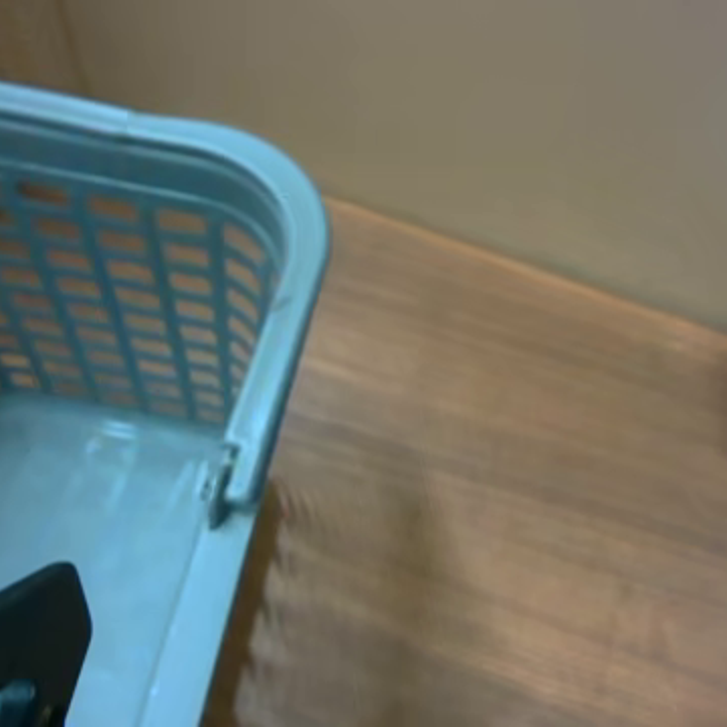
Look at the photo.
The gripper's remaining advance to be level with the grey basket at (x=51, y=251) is 28 centimetres.
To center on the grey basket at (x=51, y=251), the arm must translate left.
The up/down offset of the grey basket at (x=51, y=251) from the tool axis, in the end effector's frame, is 3 centimetres down.
